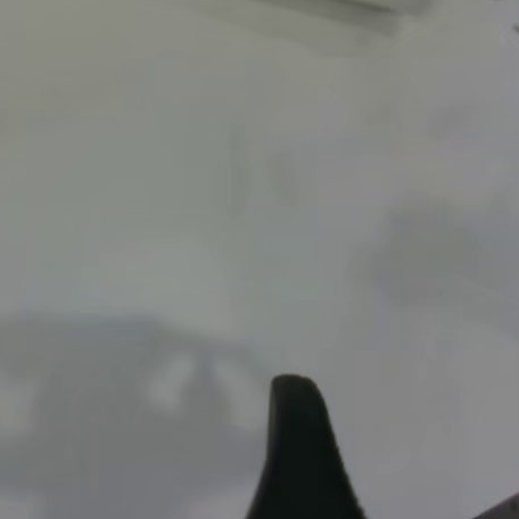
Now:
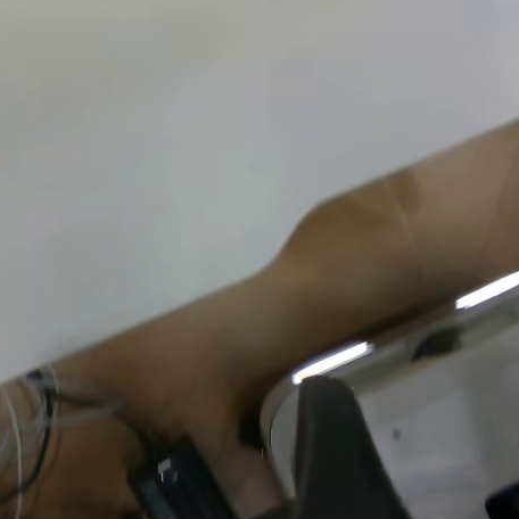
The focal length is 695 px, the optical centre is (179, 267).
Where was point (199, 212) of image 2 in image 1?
out of view
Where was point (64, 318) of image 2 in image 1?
out of view
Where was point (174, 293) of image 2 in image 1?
out of view
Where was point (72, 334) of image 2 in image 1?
out of view
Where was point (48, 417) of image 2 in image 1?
out of view
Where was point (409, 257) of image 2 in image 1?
out of view
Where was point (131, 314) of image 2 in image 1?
out of view
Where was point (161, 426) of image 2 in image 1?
out of view
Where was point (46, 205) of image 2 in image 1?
out of view
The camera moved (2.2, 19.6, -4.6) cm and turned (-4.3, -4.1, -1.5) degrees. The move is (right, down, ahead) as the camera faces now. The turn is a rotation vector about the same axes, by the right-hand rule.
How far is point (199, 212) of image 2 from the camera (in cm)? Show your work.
Match in image 1: out of view, so can't triangulate
Estimated depth: about 42.6 cm
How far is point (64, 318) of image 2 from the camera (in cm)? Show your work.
Match in image 1: out of view, so can't triangulate
Estimated depth: about 42.1 cm
